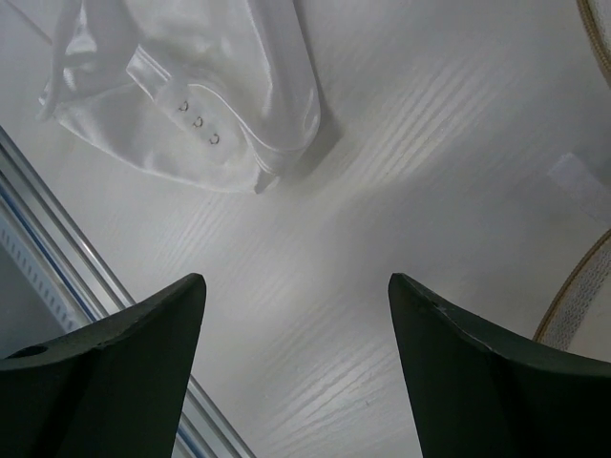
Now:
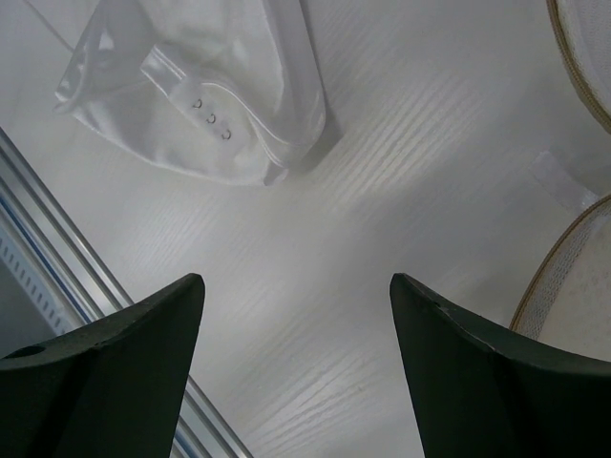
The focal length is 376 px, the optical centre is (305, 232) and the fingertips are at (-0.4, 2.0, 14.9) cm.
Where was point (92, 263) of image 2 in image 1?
[98, 268]
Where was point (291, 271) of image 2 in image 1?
[292, 279]
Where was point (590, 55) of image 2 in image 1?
out of view
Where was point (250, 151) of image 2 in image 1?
[240, 156]
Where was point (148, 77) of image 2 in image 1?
[133, 79]
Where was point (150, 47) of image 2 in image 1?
[135, 46]
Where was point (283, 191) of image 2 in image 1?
[279, 198]
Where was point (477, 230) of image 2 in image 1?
[491, 237]
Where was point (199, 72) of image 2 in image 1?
[186, 72]
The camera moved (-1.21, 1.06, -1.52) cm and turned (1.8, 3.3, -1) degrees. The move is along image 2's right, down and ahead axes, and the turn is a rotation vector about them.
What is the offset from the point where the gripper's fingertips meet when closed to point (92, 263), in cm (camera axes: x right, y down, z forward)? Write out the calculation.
Same point in image 1: (98, 268)
Lens distortion: small
With the camera's turn undone = (98, 268) rotated by (-1.8, -3.3, 1) degrees = (67, 277)
Parallax in x = 67 - 92 = -25 px
Pixels from centre = 67 - 305 = -238 px
Depth = (focal length × move right - pixels from centre × move ahead) / parallax = (376 × (-1.21) - (-238) × (-1.52)) / (-25) = (-454.96 - 361.76) / (-25) = -816.72 / (-25) = 32.7 cm
Right of the camera ≈ -18.8 cm
Down from the camera ≈ 2.8 cm
From the fingertips = (right, down, depth) - fingertips = (-18.8, 2.8, 32.7) - (-0.4, 2.0, 14.9) = (-18.4, 0.8, 17.8) cm
If I closed now, would that point be between the fingertips? no
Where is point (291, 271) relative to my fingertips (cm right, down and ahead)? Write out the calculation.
Same point in image 1: (292, 279)
Lens distortion: small
With the camera's turn undone = (292, 279) rotated by (-1.8, -3.3, 1) degrees = (269, 291)
Parallax in x = 269 - 291 = -22 px
Pixels from centre = 269 - 305 = -36 px
Depth = (focal length × move right - pixels from centre × move ahead) / parallax = (376 × (-1.21) - (-36) × (-1.52)) / (-22) = (-454.96 - 54.72) / (-22) = -509.68 / (-22) = 23.2 cm
Right of the camera = (x - centre x) × depth / focal length = (291 - 305) × 23.2 / 376 = -0.9 cm
Down from the camera = (y - centre y) × depth / focal length = (271 - 232) × 23.2 / 376 = 2.4 cm
From the fingertips = (right, down, depth) - fingertips = (-0.9, 2.4, 23.2) - (-0.4, 2.0, 14.9) = (-0.5, 0.4, 8.3) cm
If I closed now, would that point be between the fingertips? no
